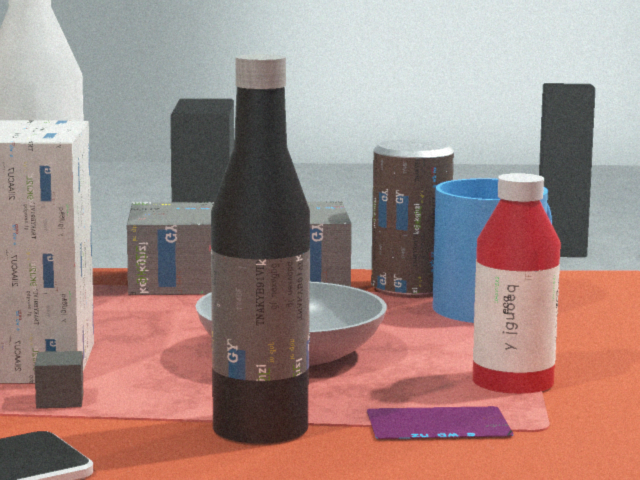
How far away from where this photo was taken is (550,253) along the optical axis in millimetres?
1013

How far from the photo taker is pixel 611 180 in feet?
17.814

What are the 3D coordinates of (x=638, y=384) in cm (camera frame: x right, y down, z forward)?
(21.8, 9.9, 105.4)

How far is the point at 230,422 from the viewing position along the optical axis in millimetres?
935

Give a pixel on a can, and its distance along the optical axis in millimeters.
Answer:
(406, 214), 1243 millimeters

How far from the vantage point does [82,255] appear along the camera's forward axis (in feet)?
3.470

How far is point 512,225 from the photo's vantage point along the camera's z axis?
1.011 meters

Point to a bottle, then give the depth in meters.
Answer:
(260, 270), 0.908 meters

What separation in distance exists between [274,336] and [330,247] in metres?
0.351

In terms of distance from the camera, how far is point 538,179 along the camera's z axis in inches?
40.03

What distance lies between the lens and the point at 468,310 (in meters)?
1.191

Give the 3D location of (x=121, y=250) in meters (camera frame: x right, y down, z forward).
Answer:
(-0.560, 0.030, 4.338)

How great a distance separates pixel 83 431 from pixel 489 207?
378 millimetres

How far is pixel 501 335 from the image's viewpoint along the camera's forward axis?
40.21 inches

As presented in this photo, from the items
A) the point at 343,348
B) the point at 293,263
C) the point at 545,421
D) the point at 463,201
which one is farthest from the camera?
the point at 463,201

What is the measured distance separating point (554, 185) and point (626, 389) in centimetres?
325.4

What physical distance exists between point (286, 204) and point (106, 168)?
4.724m

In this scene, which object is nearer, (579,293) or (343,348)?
(343,348)

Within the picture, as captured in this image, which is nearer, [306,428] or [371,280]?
[306,428]
